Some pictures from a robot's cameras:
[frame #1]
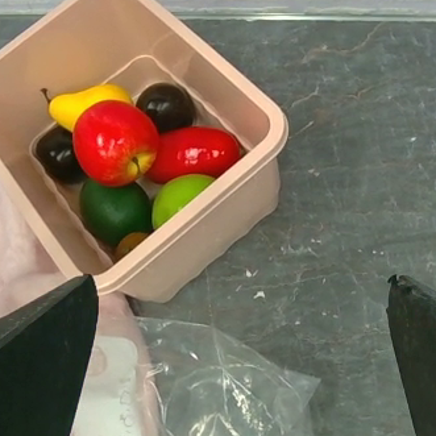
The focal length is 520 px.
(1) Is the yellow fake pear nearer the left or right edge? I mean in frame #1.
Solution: Left.
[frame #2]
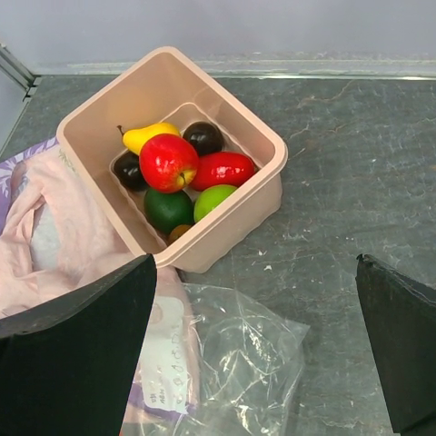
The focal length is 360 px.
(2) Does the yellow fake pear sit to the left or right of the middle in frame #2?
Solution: Left.
